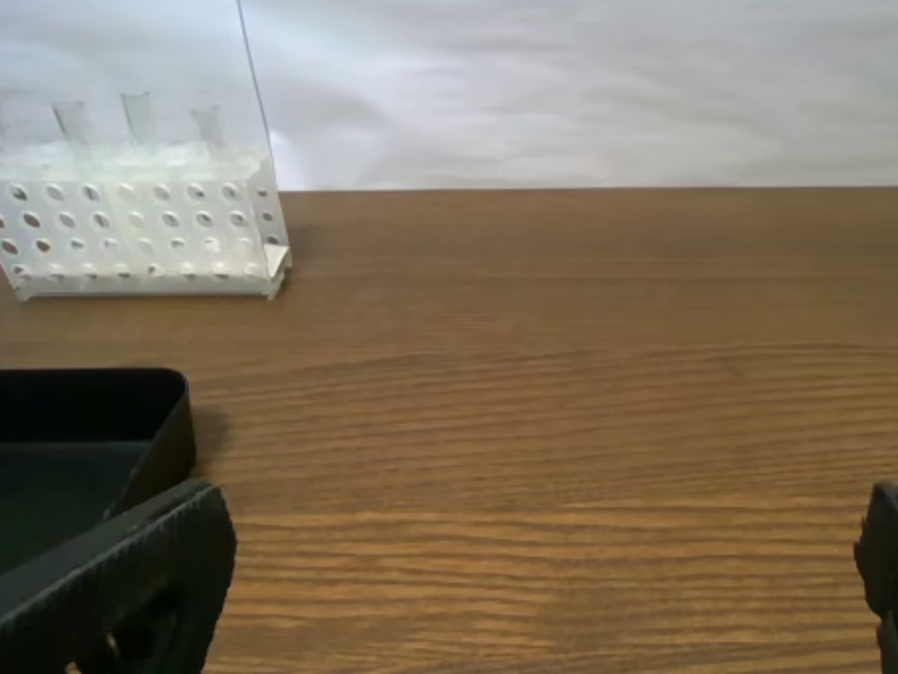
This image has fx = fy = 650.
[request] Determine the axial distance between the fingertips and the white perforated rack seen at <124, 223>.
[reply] 300 millimeters
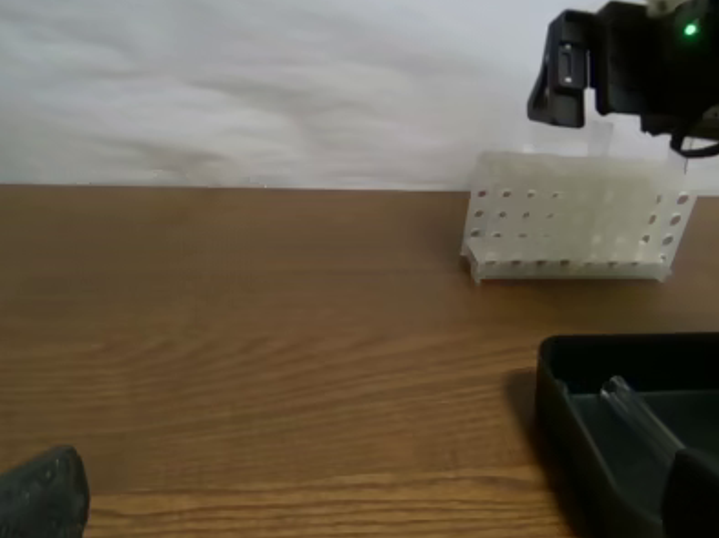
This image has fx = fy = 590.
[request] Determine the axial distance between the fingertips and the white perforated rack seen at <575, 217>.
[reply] 381 millimeters
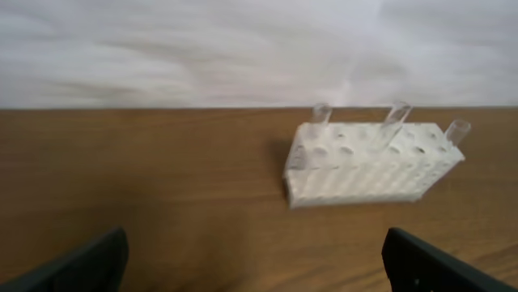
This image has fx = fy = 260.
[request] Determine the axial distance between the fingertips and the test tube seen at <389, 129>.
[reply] 216 millimeters
